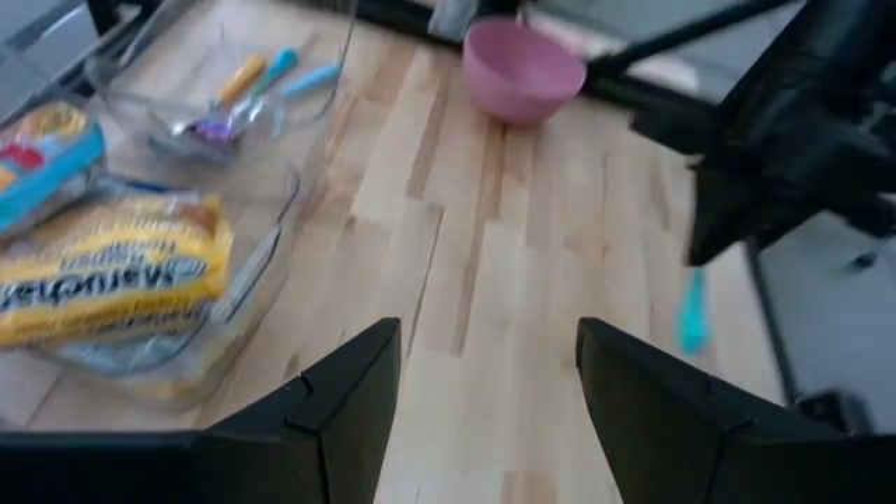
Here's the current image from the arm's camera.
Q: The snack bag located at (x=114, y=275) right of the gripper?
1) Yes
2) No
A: 2)
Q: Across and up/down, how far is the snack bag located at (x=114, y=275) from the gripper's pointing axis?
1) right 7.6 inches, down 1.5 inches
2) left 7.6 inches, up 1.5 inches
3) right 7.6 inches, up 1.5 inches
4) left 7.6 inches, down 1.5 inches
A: 4)
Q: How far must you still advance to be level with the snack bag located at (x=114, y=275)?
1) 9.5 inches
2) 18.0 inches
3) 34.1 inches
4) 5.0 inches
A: 4)
